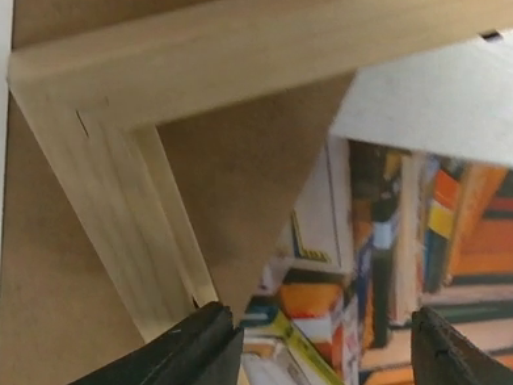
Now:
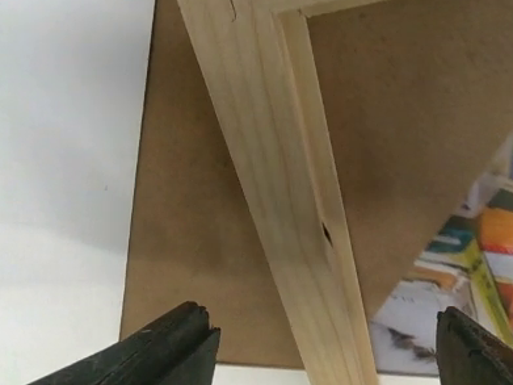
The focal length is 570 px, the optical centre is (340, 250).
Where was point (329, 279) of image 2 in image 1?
hidden
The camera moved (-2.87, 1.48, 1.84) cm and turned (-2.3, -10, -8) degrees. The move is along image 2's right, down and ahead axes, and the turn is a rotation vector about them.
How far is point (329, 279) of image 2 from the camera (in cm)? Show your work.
Match in image 1: hidden, so can't triangulate
Depth ≈ 15.5 cm
